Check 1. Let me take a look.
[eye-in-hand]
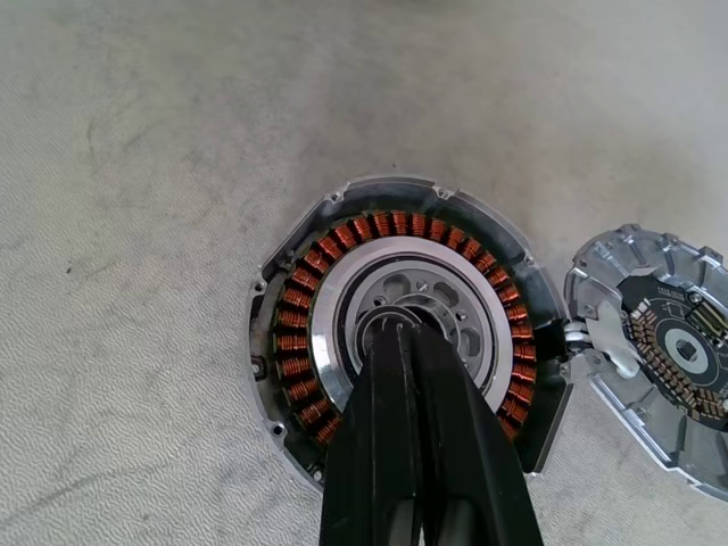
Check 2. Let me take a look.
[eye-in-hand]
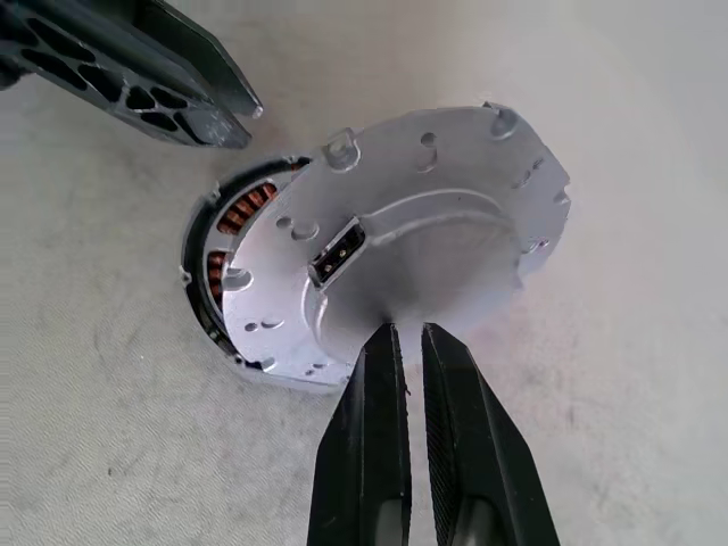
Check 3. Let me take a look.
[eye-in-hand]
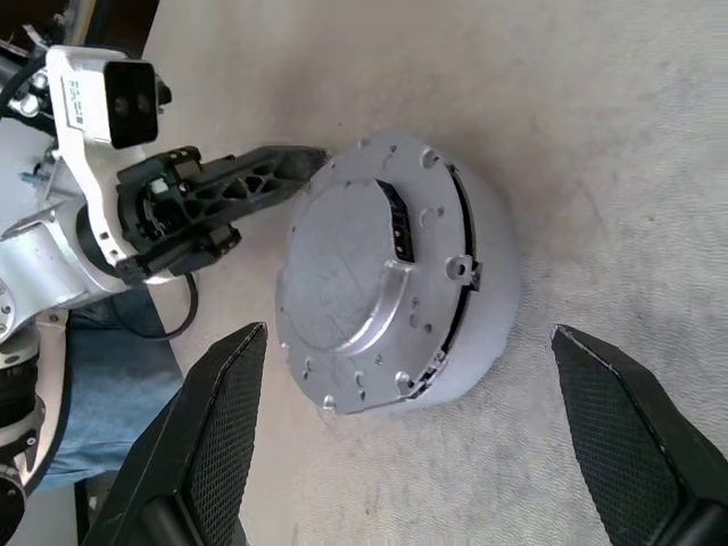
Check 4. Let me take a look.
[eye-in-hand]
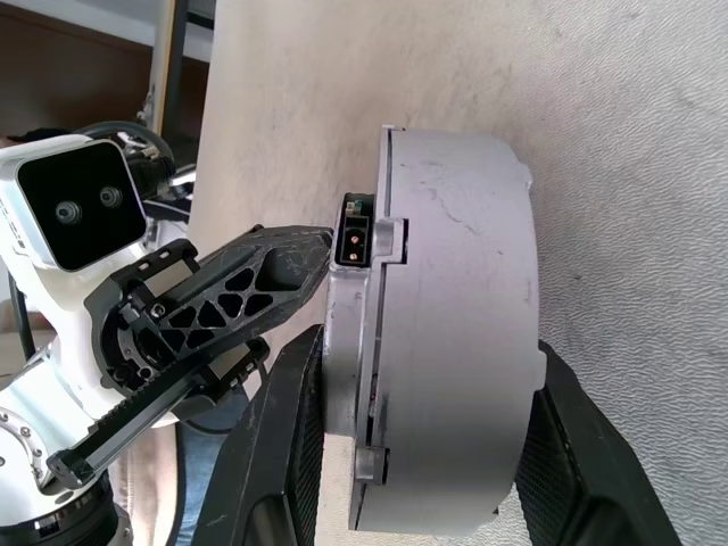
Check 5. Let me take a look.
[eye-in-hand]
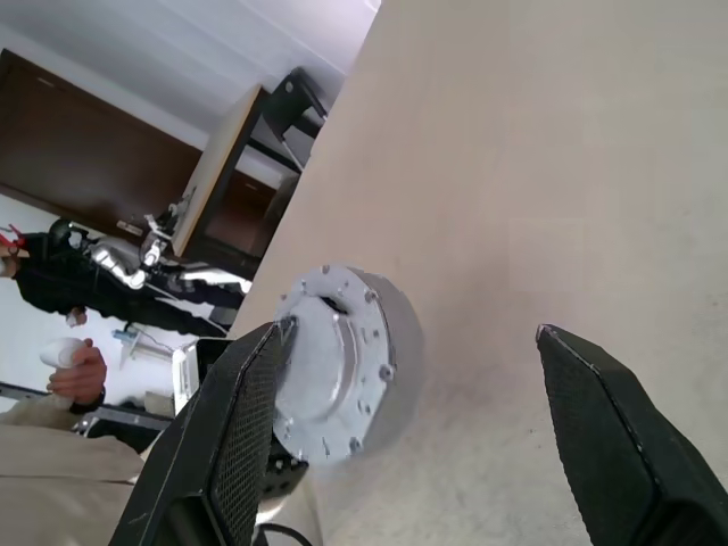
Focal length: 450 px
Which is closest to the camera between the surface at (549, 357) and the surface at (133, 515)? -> The surface at (133, 515)
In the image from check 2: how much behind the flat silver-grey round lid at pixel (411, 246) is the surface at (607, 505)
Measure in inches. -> 3.1 inches
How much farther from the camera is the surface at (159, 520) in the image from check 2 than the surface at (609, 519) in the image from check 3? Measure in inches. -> 2.6 inches
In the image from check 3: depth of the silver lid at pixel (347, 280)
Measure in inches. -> 5.8 inches
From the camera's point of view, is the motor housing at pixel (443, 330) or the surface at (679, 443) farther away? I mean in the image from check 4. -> The surface at (679, 443)
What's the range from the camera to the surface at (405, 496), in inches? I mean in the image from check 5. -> 9.2 inches
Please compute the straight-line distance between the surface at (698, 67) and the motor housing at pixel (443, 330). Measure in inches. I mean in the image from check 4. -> 3.3 inches
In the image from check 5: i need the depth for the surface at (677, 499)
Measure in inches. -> 2.4 inches
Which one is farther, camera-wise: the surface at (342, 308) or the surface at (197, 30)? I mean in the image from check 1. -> The surface at (197, 30)
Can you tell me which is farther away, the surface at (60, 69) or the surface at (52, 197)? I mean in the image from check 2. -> The surface at (52, 197)
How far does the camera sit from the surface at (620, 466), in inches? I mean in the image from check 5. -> 2.8 inches
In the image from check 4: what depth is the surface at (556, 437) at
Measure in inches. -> 2.6 inches
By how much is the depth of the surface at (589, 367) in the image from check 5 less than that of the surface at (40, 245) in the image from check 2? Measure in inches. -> 3.4 inches
